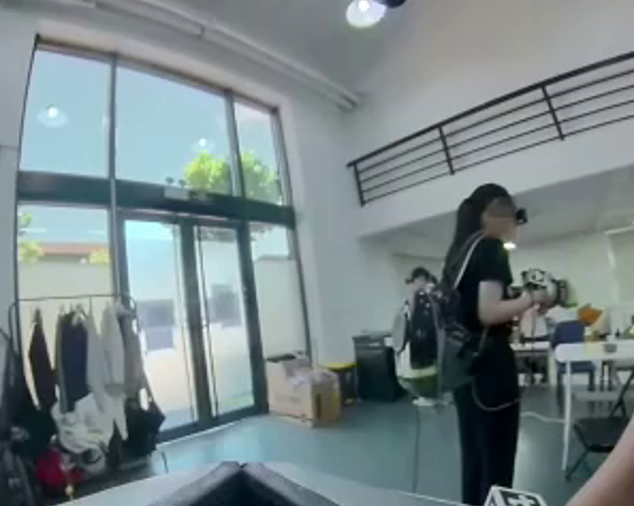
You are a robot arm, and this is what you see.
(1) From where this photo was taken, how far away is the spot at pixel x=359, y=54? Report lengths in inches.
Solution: I'd estimate 224.6 inches.
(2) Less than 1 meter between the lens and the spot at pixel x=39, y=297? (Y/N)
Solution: N
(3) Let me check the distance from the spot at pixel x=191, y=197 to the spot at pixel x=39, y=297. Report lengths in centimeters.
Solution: approx 198.2 centimeters
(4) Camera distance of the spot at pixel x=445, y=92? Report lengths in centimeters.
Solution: I'd estimate 480.7 centimeters.
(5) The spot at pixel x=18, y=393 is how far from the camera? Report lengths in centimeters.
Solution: Looks like 152.5 centimeters.
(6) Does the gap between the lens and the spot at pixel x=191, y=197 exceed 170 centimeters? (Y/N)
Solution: Y
